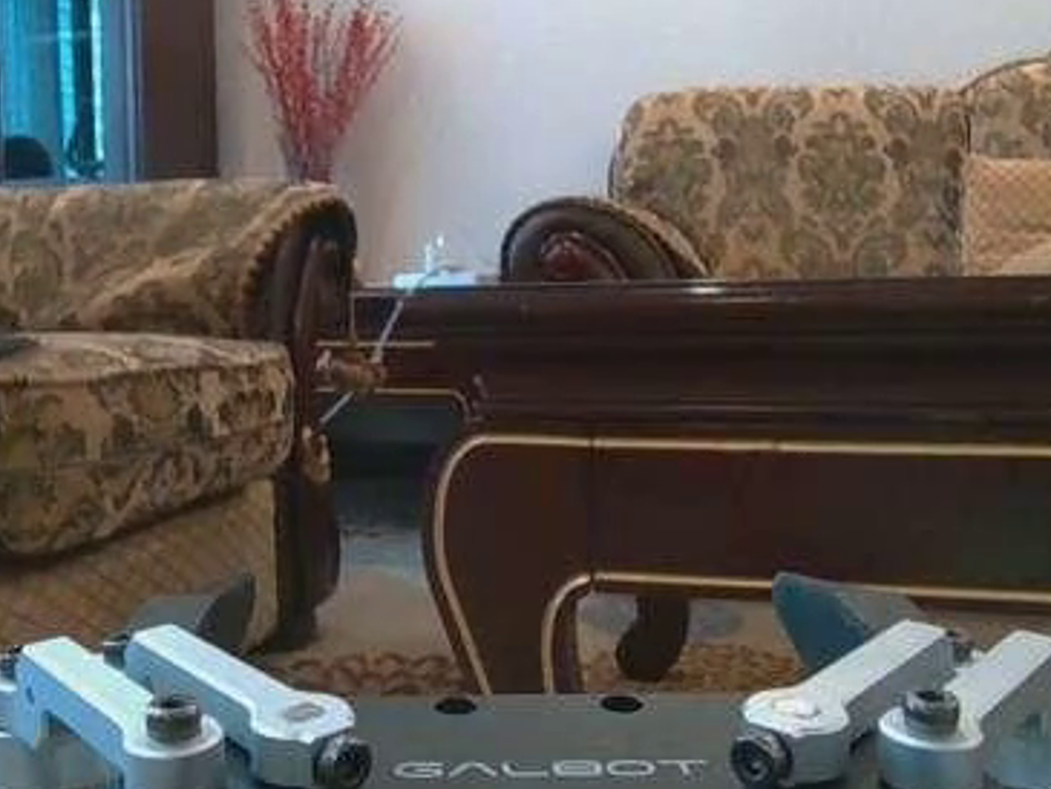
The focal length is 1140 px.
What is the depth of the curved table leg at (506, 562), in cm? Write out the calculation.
Physical span ~ 10.8 cm
Opposite edges: (427, 562), (583, 562)
Span in the image = 583 - 427 = 156 px
Distance from the camera = focal length * physical span / span in the image = 1140 * 10.8 / 156 = 78.9 cm
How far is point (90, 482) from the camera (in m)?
1.01
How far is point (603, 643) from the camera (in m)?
1.55
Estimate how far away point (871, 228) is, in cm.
236.2
